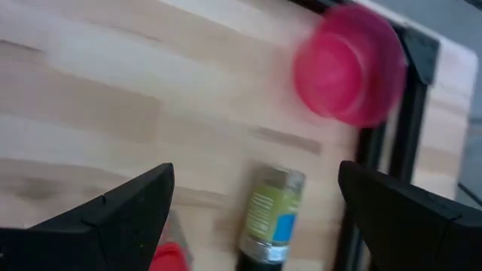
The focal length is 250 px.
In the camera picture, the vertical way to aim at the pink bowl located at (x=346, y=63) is up.
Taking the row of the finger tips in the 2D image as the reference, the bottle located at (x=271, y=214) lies below it.
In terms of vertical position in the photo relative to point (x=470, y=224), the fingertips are further up.
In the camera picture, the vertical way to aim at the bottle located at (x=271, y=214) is down.
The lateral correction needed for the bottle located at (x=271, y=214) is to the right.
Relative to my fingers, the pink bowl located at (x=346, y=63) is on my right.
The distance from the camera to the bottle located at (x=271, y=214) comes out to 0.217 meters.
